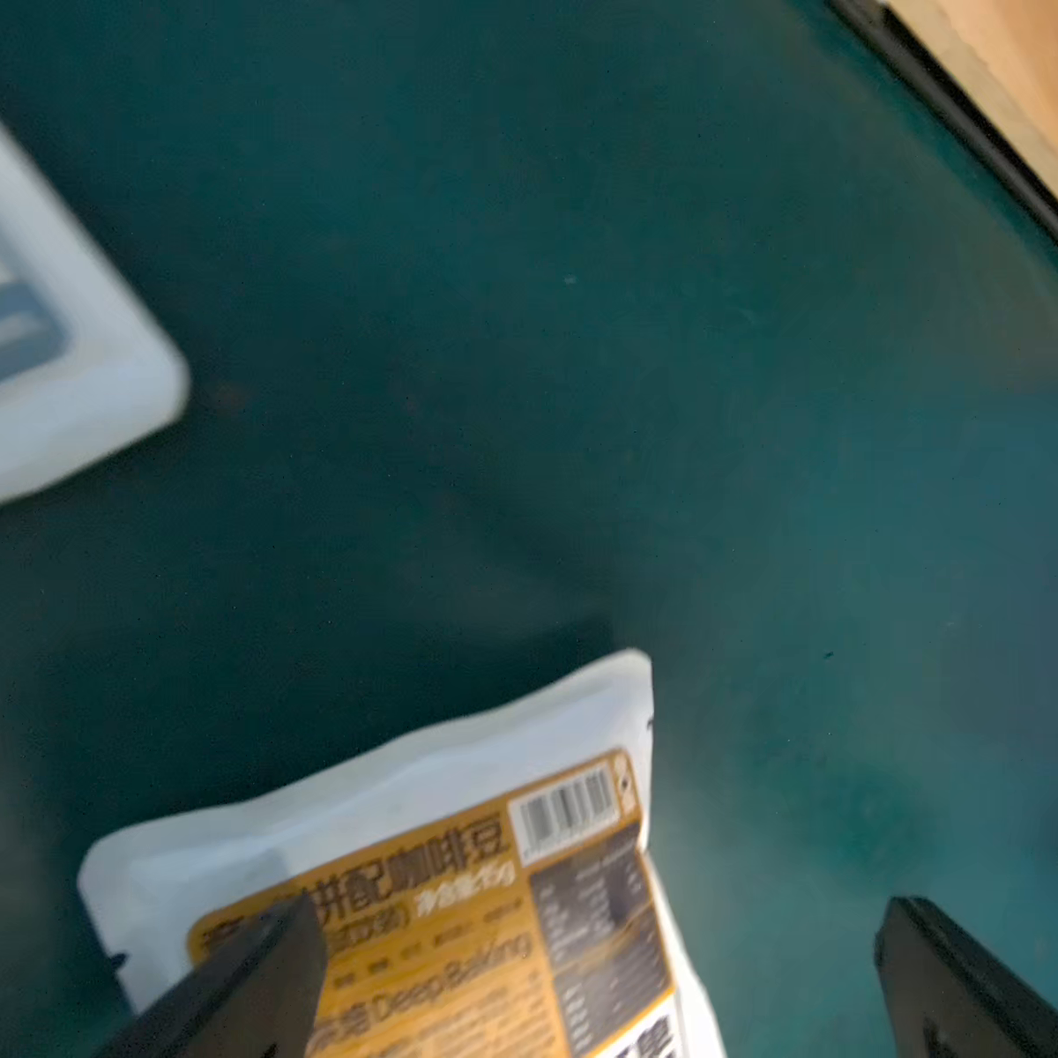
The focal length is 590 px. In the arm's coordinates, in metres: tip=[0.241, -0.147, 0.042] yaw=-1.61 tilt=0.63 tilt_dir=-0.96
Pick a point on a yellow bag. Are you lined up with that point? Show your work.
Yellow bag: pixel (481, 915)
Spot straight below the gripper: (550, 835)
Error right in the image ≈ -0.014 m
Error up in the image ≈ -0.011 m
Image right, in the arm's axes = (cos(yaw), sin(yaw)) = (cos(-1.61), sin(-1.61)) = (-0.039, -0.999)
Image up, in the arm's axes = (-sin(yaw), cos(yaw)) = (0.999, -0.039)
Move = error right * image right + error up * image up = -0.014 * (-0.039, -0.999) + (-0.011) * (0.999, -0.039) = (-0.010, 0.014) m
Target = tip + move = (0.241, -0.147) + (-0.010, 0.014) = (0.231, -0.133) m
Distance to move = sqrt((-0.010)^2 + 0.014^2) = 0.017 m
Lined up (within 0.02 m)? 0.017 < 0.02, so yes
